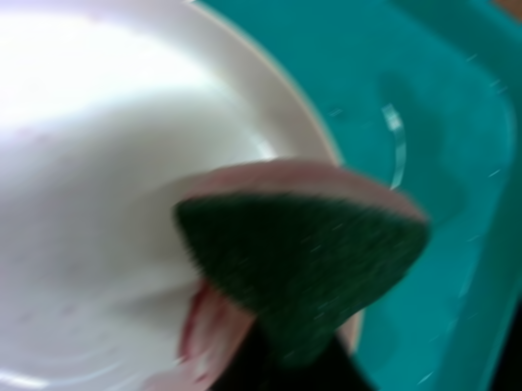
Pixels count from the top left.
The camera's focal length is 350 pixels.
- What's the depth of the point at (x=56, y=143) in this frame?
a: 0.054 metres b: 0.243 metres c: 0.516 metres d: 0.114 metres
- d
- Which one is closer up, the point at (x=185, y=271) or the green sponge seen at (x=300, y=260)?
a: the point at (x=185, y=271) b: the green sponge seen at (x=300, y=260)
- b
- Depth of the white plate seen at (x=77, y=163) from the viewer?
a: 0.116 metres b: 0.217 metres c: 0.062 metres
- a
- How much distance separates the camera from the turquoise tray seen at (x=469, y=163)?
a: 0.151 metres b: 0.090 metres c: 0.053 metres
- a
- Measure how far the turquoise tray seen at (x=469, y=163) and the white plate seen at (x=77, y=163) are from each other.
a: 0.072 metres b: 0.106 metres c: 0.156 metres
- c
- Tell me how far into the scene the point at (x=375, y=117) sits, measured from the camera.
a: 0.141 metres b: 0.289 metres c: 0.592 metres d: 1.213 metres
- a
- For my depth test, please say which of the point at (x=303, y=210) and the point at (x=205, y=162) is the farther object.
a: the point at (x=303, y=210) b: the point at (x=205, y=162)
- b
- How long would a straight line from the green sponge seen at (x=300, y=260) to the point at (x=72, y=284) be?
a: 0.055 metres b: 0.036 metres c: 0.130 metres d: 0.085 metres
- d
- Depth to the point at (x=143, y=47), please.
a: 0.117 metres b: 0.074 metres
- a
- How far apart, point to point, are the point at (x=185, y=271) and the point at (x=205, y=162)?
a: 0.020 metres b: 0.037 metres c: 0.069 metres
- b
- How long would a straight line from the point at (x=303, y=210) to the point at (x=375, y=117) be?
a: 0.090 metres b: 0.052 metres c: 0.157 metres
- a
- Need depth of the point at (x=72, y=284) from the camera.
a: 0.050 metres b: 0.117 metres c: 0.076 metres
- b
